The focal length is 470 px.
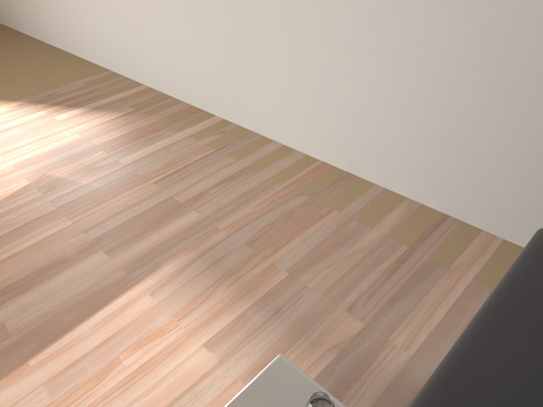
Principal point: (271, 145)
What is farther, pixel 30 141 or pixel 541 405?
pixel 30 141

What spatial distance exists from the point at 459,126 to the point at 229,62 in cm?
135

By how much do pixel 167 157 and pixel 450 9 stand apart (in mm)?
1608

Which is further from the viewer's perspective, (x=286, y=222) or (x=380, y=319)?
(x=286, y=222)

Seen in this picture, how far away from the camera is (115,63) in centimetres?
373

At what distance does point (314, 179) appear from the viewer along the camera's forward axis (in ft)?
7.50

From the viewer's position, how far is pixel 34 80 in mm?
3736

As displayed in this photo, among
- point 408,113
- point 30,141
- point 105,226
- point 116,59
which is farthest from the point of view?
point 116,59

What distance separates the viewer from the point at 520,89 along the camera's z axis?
1574mm

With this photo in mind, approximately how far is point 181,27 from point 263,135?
86cm

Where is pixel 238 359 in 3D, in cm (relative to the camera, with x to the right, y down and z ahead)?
(-10, 67, 145)

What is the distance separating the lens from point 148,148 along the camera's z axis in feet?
8.73

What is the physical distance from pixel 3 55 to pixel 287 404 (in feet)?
14.9

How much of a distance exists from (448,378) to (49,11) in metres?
4.57

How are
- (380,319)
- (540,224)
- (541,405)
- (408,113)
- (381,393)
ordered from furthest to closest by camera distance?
1. (408,113)
2. (540,224)
3. (380,319)
4. (381,393)
5. (541,405)

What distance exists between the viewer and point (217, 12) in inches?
101

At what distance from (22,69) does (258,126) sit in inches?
98.3

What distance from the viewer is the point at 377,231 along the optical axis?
1.93 metres

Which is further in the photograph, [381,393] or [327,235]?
[327,235]

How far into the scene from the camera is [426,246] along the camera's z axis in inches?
72.3

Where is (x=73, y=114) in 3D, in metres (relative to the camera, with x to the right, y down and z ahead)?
(-1.33, -0.21, 3.13)

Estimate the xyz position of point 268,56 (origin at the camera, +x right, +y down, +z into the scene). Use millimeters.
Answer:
(-18, -459, 2410)

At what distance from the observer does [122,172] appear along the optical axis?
8.03ft
